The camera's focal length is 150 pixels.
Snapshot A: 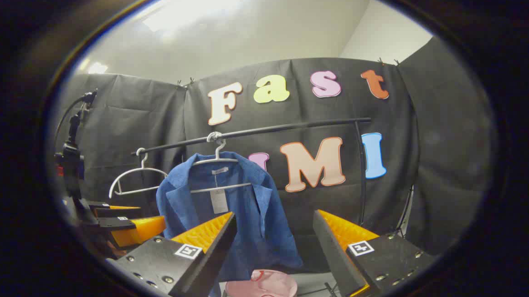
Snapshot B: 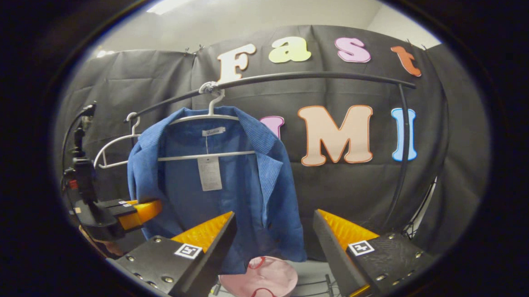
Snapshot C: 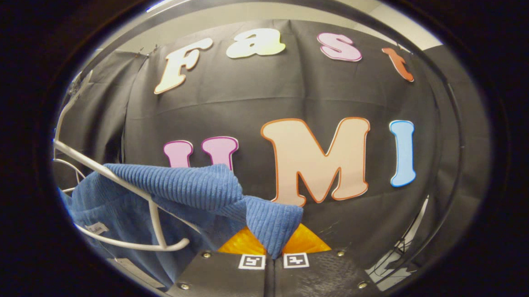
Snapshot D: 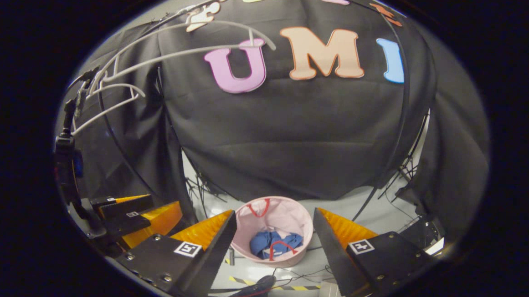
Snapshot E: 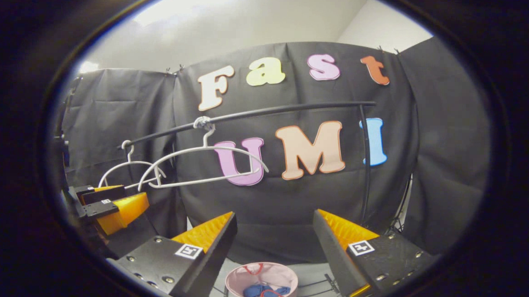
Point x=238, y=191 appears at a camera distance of 81.4 cm.
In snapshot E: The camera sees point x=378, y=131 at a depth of 63.9 cm.
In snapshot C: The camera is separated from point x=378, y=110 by 39.2 cm.
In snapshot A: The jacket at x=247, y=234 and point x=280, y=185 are 41.3 cm apart.
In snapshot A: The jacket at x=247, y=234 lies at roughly 43.5 cm from the camera.
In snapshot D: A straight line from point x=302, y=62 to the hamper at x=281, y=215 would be 85.3 cm long.
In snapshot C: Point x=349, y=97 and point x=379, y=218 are 55.2 cm apart.
